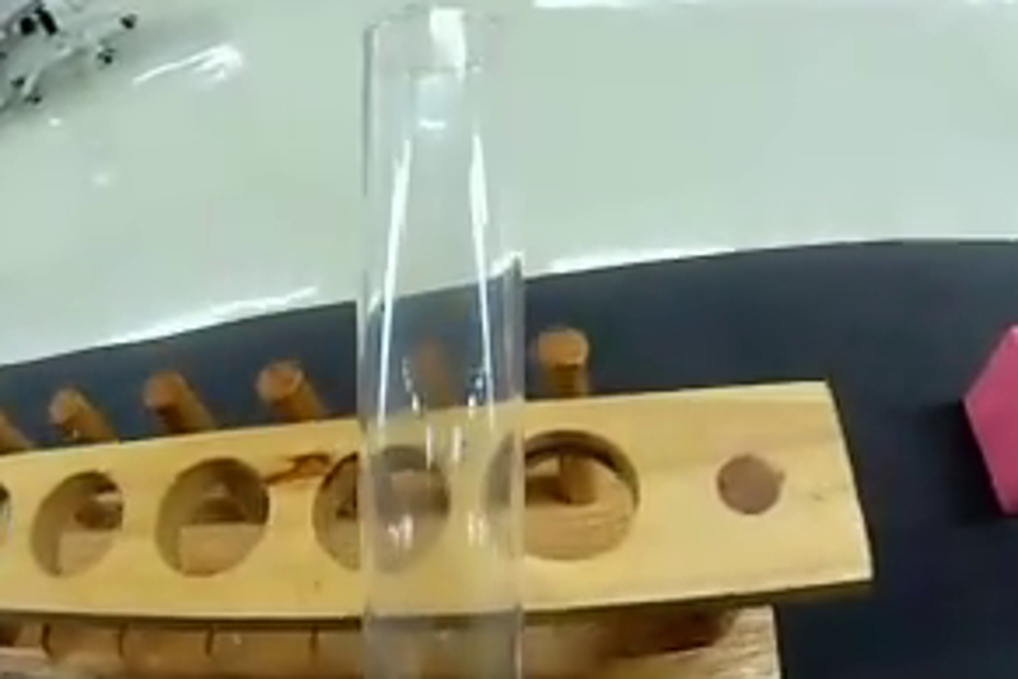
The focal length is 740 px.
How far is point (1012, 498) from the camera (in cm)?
17.0
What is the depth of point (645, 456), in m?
0.111
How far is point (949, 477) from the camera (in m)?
0.184
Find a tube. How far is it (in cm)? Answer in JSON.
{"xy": [446, 299], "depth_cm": 9.3}
